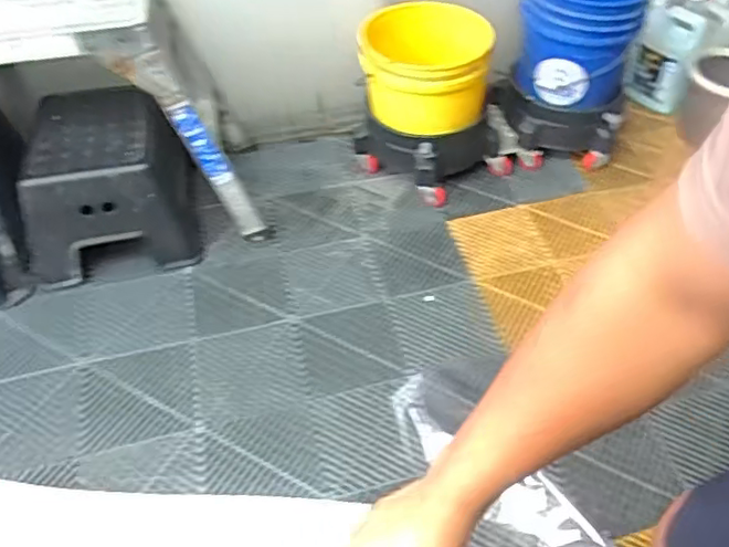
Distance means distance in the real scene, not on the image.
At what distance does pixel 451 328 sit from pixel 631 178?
0.65m

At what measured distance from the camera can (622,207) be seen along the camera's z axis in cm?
149.7

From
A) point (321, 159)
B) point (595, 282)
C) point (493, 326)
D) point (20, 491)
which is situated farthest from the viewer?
point (321, 159)

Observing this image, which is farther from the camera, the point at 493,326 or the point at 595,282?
the point at 493,326

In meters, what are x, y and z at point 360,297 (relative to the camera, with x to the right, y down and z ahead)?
(-0.001, 0.049, 1.392)

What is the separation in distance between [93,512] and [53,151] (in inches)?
28.88

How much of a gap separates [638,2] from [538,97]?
0.978 ft

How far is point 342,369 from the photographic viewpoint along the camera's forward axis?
1.27 meters

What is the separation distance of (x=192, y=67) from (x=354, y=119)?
442 mm

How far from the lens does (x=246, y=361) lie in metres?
1.31

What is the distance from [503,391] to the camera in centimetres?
41.2

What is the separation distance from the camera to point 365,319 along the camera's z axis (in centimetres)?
135.1

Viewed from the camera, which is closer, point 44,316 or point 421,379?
point 421,379

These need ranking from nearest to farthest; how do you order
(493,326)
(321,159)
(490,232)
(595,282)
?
(595,282), (493,326), (490,232), (321,159)

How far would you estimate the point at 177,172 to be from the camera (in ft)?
4.62

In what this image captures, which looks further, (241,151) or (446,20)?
(241,151)

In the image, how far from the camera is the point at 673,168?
61.41 inches

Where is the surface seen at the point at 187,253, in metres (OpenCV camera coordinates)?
(-0.382, -0.047, 1.500)

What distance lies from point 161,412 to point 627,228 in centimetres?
106.1

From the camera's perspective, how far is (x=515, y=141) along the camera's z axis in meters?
1.56

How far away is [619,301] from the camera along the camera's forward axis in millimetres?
354

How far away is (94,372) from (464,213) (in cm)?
86.3

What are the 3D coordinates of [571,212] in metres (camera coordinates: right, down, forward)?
(0.502, -0.147, 1.504)
